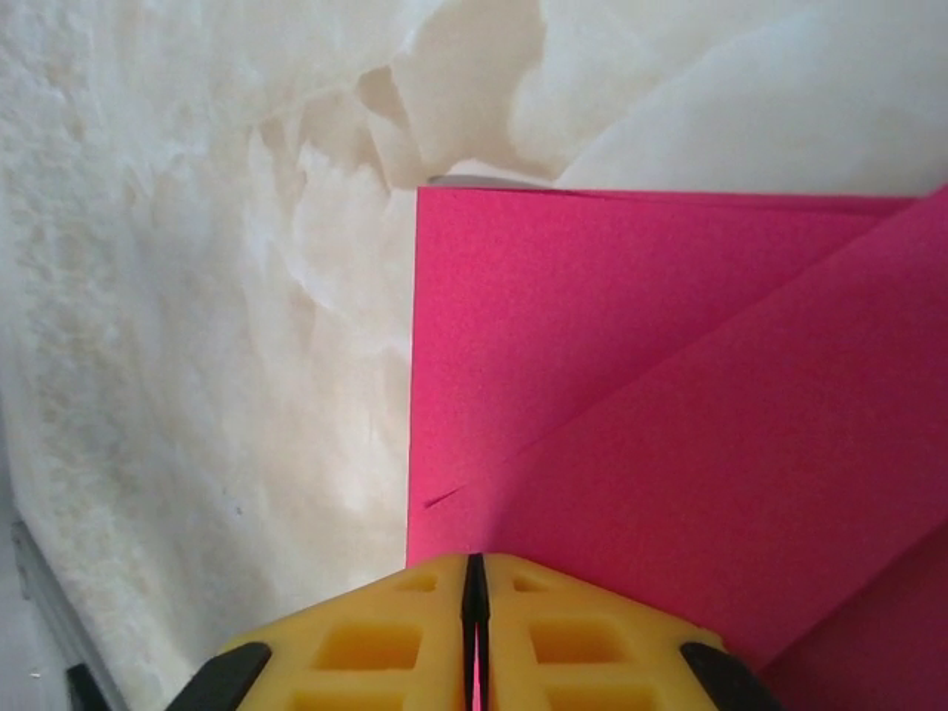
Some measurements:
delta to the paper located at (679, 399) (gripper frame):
2.3cm right / 4.0cm up / 1.1cm back
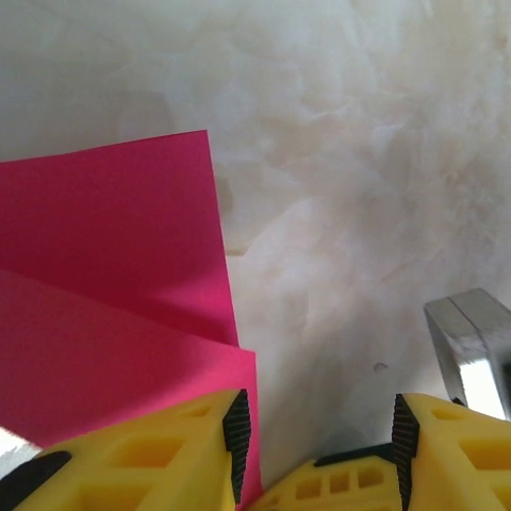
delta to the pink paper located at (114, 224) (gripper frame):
5.0cm left / 3.5cm up / 2.4cm forward
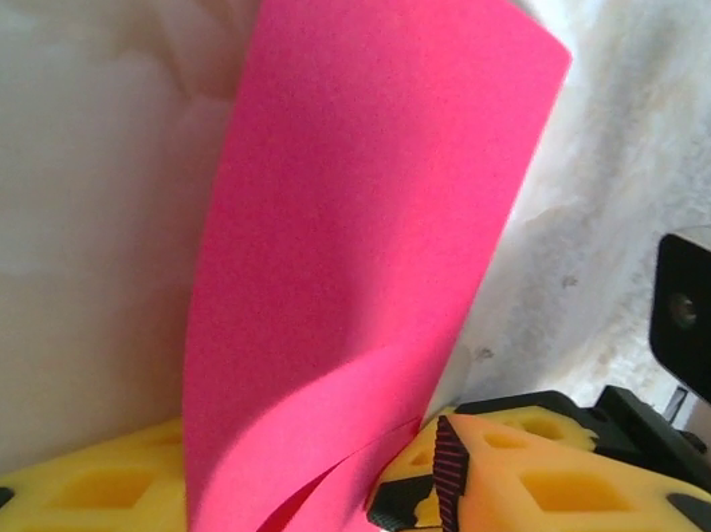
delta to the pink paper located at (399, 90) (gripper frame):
1.0cm right / 5.7cm up / 2.1cm forward
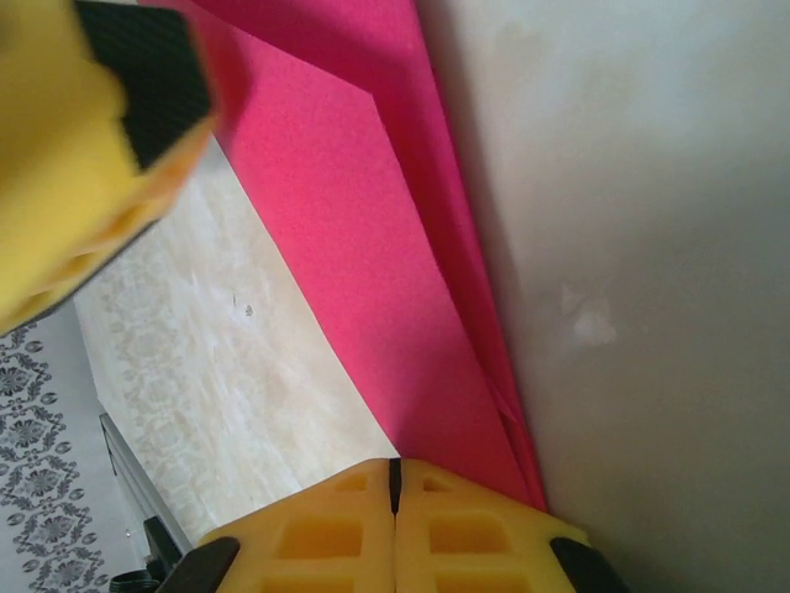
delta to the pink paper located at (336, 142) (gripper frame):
1.0cm left / 6.1cm up / 1.4cm forward
